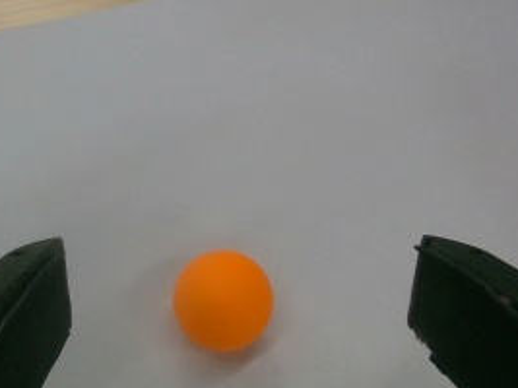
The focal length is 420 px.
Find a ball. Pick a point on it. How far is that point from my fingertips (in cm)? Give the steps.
Where the fingertips would meet: at (233, 260), depth: about 11.4 cm
Ball: at (224, 299), depth: about 15.6 cm
Ahead = object depth - fingertip depth = 15.6 - 11.4 = 4.2 cm
Right of the fingertips: about 0.0 cm
Down from the fingertips: about 1.7 cm
Straight-line distance = sqrt(ahead^2 + right^2 + down^2) = sqrt(4.2^2 + 0.0^2 + 1.7^2) = 4.5 cm
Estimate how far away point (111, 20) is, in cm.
30.0
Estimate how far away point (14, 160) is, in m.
0.22
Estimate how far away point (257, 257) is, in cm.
20.7
